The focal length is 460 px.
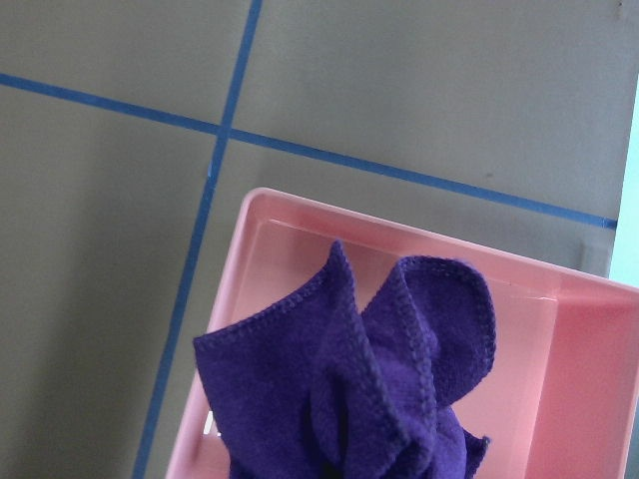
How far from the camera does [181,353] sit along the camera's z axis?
40.9cm

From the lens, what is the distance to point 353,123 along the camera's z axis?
443mm

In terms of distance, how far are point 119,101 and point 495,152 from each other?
0.360 meters

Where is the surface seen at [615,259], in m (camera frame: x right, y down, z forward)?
(0.298, 0.022, 0.465)

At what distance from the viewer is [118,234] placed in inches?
16.12

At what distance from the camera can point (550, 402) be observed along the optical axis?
16.95 inches

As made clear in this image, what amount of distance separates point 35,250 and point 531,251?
459 mm

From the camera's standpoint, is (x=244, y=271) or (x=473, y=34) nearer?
(x=244, y=271)

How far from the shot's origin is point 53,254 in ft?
1.317

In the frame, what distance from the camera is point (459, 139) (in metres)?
0.455

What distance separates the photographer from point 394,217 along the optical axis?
0.442 metres

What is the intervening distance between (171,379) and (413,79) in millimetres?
362

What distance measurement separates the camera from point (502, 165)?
0.458 metres

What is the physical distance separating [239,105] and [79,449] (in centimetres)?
33.3

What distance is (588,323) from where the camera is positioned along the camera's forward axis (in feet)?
1.351

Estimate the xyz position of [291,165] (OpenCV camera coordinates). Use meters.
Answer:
(-0.028, -0.068, 0.433)

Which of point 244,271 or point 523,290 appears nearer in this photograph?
point 244,271

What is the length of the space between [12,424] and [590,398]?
48.9 cm

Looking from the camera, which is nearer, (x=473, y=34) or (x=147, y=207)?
(x=147, y=207)

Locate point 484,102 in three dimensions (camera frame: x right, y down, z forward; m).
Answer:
(0.164, -0.136, 0.461)

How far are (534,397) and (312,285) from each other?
1.160 ft
